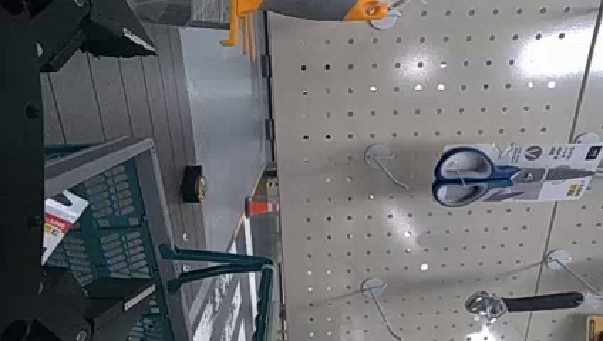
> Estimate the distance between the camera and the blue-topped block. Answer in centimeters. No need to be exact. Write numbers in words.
not in the image
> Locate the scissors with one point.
x=477, y=171
